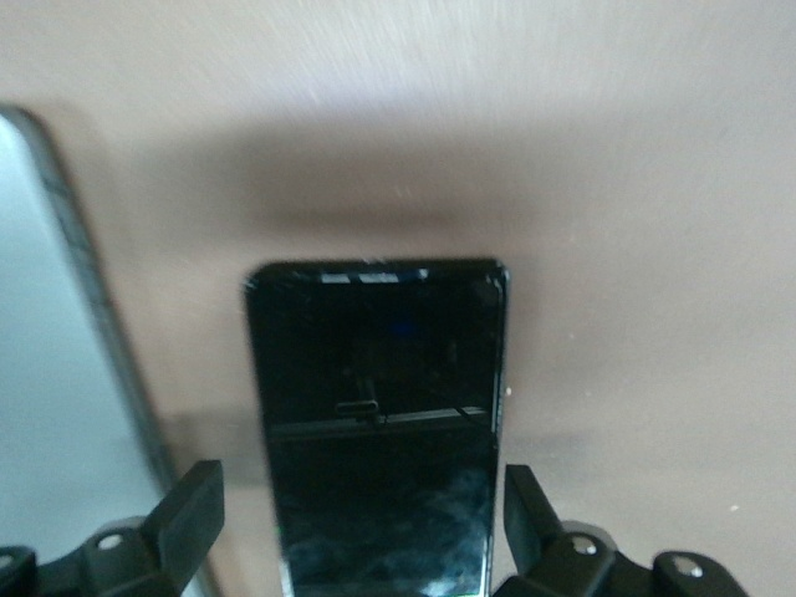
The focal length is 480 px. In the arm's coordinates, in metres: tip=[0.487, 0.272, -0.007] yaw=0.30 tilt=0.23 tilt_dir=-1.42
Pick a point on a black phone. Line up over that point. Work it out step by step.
Black phone: at (379, 422)
Going straight down, the gripper lands at: (369, 475)
Gap right in the picture: about 0.006 m
Gap up in the picture: about 0.033 m
Picture right, in the arm's axes = (cos(yaw), sin(yaw)) = (cos(0.30), sin(0.30)) = (0.955, 0.296)
Picture up, in the arm's axes = (-sin(yaw), cos(yaw)) = (-0.296, 0.955)
Move = gap right * picture right + gap up * picture up = 0.006 * (0.955, 0.296) + 0.033 * (-0.296, 0.955) = (-0.004, 0.033) m
Goal = tip + move = (0.487, 0.272) + (-0.004, 0.033) = (0.483, 0.305) m
Distance to move = sqrt((-0.004)^2 + 0.033^2) = 0.033 m
Lined up already (within 0.02 m)? 0.033 >= 0.02, so no
